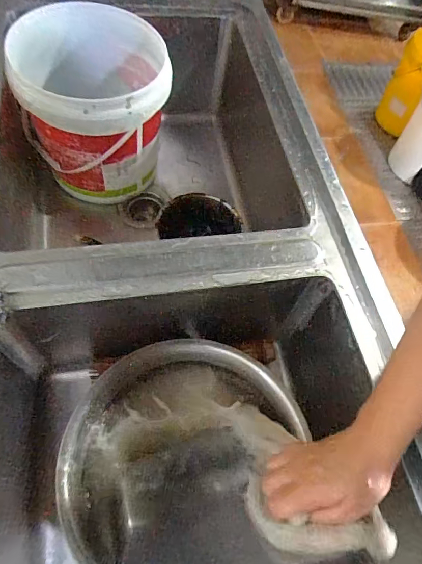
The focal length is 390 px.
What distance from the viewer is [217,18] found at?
0.733m

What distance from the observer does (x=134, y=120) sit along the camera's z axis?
614 mm

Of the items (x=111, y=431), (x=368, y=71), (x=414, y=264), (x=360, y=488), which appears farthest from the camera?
(x=368, y=71)

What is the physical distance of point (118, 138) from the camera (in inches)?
25.06

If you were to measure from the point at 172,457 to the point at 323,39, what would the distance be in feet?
6.301

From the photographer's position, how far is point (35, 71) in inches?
23.92

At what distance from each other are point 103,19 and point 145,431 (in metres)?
0.657

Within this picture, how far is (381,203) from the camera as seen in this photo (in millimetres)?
1576

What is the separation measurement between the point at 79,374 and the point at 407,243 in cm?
135.7

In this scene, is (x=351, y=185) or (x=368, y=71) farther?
(x=368, y=71)

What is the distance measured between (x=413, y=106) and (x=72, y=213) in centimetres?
151.2

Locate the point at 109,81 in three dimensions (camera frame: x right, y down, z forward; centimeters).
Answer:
(-19.5, -38.5, 75.7)

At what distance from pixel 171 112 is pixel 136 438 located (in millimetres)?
676

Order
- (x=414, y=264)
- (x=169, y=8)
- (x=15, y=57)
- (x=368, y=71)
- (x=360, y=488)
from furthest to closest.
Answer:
(x=368, y=71) > (x=414, y=264) > (x=169, y=8) > (x=15, y=57) > (x=360, y=488)

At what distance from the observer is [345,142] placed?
170.2cm

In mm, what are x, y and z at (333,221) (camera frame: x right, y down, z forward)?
(168, -83, 541)

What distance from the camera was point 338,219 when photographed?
0.544 metres

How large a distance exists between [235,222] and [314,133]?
0.201m

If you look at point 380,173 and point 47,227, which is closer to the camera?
point 47,227

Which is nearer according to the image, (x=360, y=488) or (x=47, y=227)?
(x=360, y=488)

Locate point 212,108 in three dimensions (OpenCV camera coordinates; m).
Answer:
(0.003, -0.393, 0.893)

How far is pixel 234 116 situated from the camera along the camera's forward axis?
2.911 ft

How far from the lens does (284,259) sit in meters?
0.502
